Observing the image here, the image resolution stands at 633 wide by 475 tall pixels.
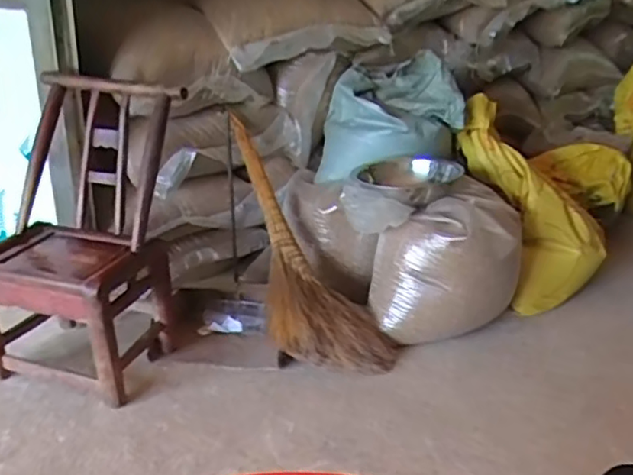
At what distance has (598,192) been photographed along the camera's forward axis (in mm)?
2184

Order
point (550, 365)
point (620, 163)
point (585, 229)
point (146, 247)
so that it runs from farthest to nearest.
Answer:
1. point (620, 163)
2. point (585, 229)
3. point (550, 365)
4. point (146, 247)

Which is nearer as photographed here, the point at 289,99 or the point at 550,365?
the point at 550,365

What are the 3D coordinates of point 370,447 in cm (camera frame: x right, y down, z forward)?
(10.7, 41.4, 119.6)

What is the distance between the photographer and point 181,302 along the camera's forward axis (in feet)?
5.249

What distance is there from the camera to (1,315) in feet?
4.626

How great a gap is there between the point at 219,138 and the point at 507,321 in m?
0.936

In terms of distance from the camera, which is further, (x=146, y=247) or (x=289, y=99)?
(x=289, y=99)

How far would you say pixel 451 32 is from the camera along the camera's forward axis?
198.9 centimetres

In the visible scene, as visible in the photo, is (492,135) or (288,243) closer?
(288,243)

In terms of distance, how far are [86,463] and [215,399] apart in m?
0.290

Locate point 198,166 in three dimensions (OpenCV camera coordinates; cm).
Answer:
(-31.5, -19.0, 164.9)

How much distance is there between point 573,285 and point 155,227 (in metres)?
1.235

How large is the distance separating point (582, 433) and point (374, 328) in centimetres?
52.2

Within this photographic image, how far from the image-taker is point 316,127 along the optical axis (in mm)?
1920

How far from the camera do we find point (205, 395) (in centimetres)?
135.5

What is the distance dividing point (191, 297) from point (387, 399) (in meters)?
0.601

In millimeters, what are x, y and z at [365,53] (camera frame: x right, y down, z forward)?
(140, -528, 1735)

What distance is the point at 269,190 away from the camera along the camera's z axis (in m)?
1.618

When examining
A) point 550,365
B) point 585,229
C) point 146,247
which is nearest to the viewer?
point 146,247

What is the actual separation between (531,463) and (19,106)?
1.463 meters

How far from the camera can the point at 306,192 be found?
1.707 metres

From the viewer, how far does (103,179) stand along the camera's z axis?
142.0 centimetres
